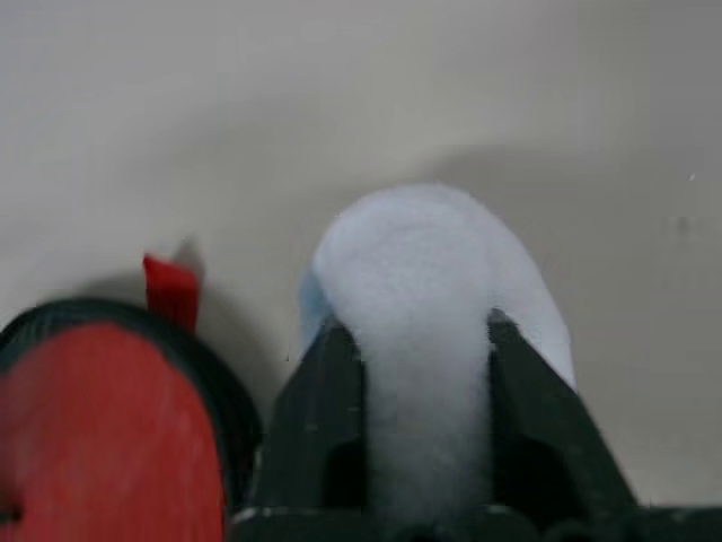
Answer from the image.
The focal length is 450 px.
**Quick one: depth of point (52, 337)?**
Maybe 7.5 in.

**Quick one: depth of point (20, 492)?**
Maybe 7.2 in.

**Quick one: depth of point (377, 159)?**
Maybe 6.3 in.

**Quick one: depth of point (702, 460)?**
Maybe 4.5 in.

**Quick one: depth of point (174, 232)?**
Maybe 7.6 in.

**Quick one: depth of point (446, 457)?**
Maybe 2.5 in.

